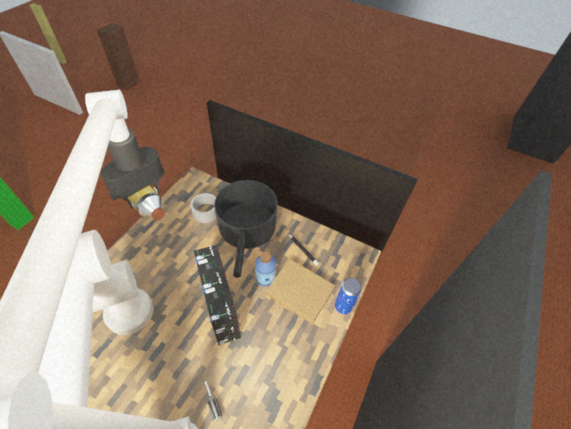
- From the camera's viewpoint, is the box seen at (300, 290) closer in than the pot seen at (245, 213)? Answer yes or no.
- Yes.
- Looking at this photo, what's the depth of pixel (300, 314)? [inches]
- Roughly 39.7 inches.
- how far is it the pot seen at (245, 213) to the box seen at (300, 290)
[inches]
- Roughly 13.8 inches.
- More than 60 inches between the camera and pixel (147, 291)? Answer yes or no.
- No.
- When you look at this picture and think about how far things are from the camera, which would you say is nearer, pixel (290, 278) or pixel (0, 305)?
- Pixel (0, 305).
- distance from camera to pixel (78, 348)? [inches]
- Roughly 23.1 inches.
